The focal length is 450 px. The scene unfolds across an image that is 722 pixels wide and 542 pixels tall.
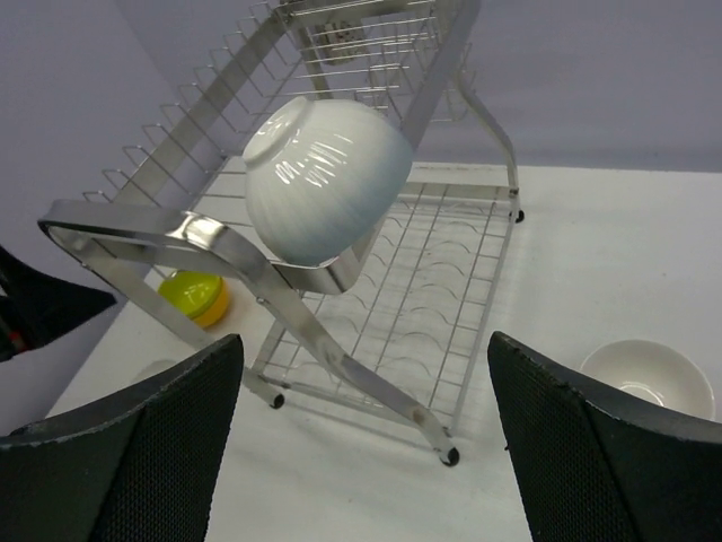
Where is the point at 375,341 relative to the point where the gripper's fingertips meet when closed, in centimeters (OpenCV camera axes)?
(0.8, 6.7, 44.6)

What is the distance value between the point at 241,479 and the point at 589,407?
0.604m

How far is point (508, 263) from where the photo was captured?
2.150 feet

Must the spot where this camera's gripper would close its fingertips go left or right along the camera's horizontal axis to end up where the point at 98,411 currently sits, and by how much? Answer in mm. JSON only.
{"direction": "left", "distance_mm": 49}

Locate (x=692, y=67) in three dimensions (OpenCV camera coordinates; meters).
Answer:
(0.411, -0.269, 0.560)

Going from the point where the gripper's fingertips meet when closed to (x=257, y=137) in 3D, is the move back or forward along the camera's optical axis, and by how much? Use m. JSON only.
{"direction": "forward", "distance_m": 0.120}

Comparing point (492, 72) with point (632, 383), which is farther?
point (492, 72)

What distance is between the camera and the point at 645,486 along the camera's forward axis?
6.4 cm

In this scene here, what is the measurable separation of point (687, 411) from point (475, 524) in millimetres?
246

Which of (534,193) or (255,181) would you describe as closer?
(255,181)

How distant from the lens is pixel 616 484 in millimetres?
72

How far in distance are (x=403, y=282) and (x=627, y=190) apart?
0.370 metres

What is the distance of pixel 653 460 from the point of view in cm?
6.3

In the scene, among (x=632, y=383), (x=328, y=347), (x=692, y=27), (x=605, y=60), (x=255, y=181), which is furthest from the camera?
(x=605, y=60)

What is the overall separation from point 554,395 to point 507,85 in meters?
0.679

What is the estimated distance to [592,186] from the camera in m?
0.687

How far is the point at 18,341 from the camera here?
0.372 m

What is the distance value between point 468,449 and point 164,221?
43.0 cm

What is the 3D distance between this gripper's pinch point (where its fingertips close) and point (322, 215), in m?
0.111

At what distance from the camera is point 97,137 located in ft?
2.687

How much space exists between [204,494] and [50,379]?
882 millimetres

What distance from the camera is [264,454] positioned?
60.1 cm

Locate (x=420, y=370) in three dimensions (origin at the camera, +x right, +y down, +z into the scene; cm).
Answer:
(6.2, 11.5, 55.2)

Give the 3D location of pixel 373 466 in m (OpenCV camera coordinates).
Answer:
(0.005, 0.234, 0.549)

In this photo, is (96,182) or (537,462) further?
(96,182)

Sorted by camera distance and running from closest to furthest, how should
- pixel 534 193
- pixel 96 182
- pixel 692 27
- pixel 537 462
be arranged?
pixel 537 462, pixel 692 27, pixel 534 193, pixel 96 182

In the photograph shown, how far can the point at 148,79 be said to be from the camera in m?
0.894
